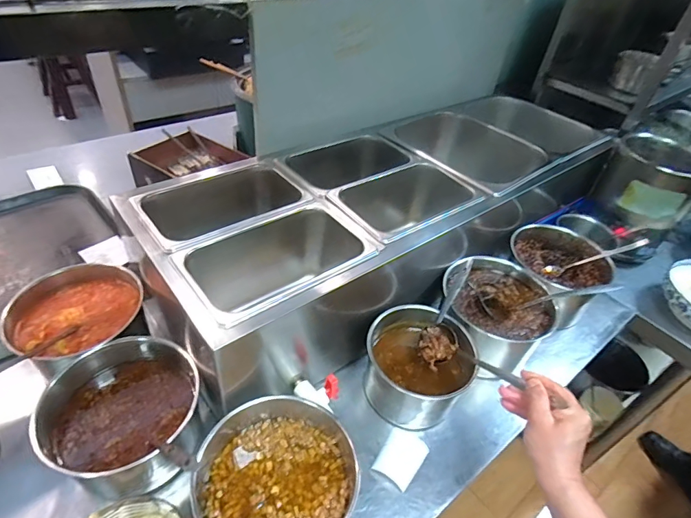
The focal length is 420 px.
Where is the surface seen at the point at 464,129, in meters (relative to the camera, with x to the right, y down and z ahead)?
(0.285, -0.311, 1.010)

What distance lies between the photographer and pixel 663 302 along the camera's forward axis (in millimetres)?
878

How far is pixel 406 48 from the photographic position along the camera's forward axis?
139.8 cm

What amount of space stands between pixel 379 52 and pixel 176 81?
2.440ft

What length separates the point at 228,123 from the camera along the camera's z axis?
104.8 centimetres

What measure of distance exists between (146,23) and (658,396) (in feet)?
6.460

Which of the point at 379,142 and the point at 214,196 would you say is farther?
the point at 379,142

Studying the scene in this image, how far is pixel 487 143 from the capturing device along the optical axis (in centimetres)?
100.1

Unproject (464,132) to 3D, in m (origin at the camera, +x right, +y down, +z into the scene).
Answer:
(0.286, -0.305, 1.015)

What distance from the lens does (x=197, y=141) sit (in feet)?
3.415

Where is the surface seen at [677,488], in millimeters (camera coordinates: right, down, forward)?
(1037, 716, 1317)

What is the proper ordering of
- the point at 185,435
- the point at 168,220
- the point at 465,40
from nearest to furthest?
the point at 185,435 < the point at 168,220 < the point at 465,40

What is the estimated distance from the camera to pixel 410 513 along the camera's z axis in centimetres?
58.0

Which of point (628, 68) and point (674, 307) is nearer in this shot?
point (674, 307)

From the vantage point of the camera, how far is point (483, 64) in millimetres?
1263

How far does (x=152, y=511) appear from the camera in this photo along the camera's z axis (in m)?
0.512

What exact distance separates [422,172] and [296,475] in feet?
1.854

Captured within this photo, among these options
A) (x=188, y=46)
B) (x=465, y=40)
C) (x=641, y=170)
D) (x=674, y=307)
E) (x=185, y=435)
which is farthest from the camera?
(x=188, y=46)

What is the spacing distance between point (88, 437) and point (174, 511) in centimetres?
14.3

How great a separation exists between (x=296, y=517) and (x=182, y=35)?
1.490m

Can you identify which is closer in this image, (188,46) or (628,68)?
(628,68)

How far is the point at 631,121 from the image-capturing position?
1.019 m

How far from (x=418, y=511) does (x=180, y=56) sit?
1.536 meters
